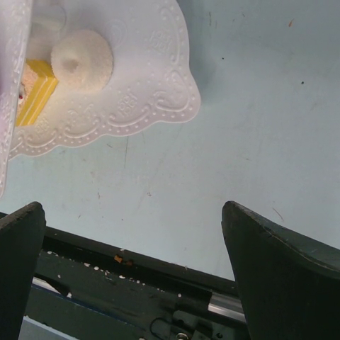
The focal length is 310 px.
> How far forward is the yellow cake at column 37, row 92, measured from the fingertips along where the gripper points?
164 mm
